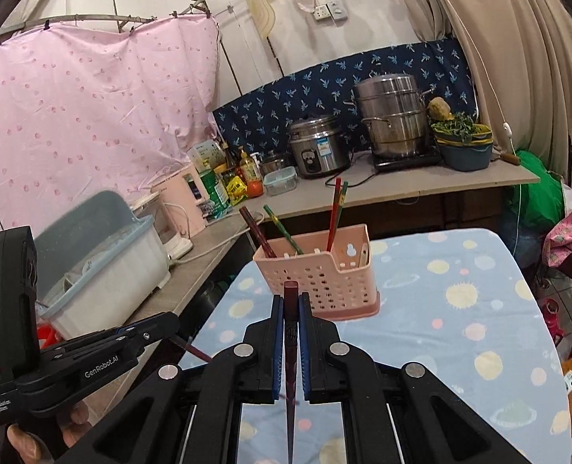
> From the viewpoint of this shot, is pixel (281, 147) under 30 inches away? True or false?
False
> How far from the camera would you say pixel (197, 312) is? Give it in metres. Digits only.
0.749
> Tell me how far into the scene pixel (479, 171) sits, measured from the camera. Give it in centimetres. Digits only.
63.7
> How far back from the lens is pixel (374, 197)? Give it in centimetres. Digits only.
71.6
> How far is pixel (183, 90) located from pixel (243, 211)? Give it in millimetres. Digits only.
1027
